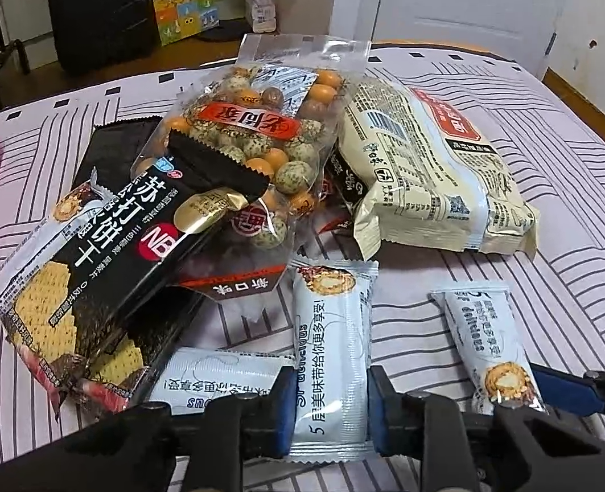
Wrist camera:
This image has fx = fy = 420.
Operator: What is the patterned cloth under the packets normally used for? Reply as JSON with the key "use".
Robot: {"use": "covering and protecting a table"}
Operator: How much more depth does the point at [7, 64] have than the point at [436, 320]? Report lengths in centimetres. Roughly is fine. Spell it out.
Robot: ninety-nine centimetres
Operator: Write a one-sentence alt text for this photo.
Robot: A black gripper reaches over a line-patterned cloth scattered with packaged snacks.
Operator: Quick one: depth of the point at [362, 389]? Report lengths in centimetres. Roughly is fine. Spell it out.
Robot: fourteen centimetres
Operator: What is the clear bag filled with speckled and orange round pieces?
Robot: A bag of round snacks
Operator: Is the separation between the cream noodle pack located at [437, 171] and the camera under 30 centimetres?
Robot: yes
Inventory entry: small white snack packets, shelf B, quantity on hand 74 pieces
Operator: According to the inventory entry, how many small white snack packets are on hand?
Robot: The entry lists 74 pieces on hand.
